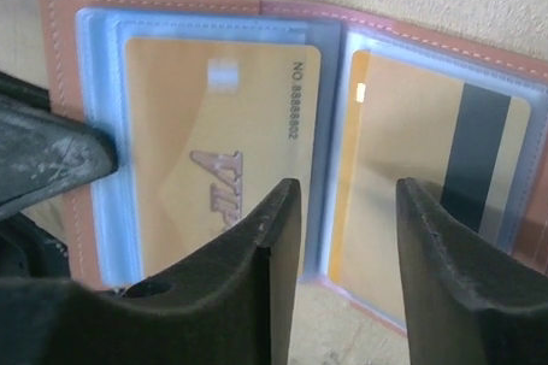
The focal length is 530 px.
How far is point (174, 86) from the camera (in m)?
0.147
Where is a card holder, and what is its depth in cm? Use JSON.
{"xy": [440, 109], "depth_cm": 14.5}
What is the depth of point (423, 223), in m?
0.107
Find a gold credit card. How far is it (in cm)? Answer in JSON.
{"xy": [224, 95], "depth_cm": 15.0}
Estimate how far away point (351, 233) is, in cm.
17.7
